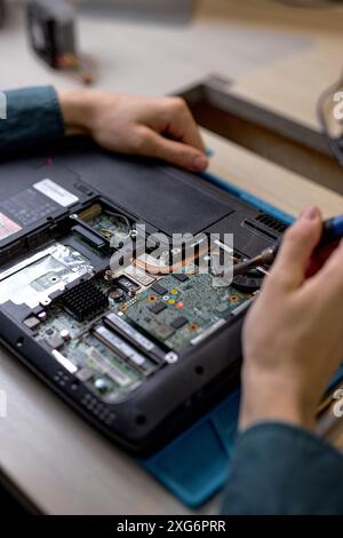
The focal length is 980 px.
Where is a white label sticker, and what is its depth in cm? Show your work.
Position in the image: (56, 192)
Opposite edges: (34, 183), (76, 202)
Span in the image = √((76 − 34)² + (202 − 183)²) = 46 px
Physical span ≈ 4.3 cm
Distance = focal length × physical span / span in the image = 980 × 4.3 / 46 = 91.6 cm
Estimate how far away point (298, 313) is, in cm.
75.4
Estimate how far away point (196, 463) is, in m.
0.77
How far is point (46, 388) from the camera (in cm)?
81.8
